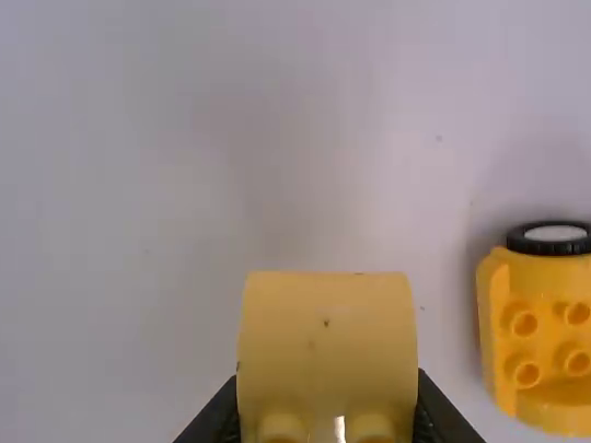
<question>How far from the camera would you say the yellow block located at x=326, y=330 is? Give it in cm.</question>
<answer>7.7 cm</answer>
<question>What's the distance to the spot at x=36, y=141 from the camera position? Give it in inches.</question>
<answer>4.8 in</answer>
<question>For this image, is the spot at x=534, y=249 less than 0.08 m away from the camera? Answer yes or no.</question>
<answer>No</answer>
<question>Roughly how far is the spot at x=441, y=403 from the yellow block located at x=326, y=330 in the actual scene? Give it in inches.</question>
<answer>0.9 in</answer>
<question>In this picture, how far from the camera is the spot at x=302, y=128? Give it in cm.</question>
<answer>12.4 cm</answer>
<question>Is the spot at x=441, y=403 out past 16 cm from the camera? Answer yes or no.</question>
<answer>No</answer>
